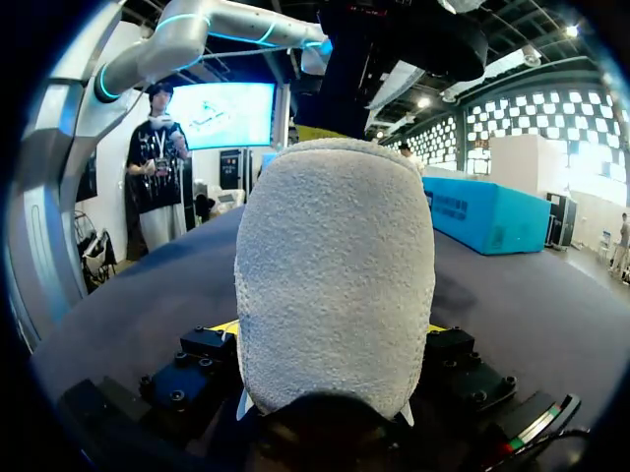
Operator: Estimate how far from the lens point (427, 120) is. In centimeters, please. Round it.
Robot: Estimated at 588 centimeters.
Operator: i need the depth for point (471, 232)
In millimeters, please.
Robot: Close to 361 millimeters.
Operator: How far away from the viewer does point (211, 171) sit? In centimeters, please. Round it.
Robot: Depth: 378 centimeters.
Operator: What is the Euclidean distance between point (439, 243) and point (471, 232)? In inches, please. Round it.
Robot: approx 3 inches
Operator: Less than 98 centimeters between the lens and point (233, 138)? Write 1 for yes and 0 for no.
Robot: 0
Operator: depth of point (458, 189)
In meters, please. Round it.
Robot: 0.40 meters from the camera.
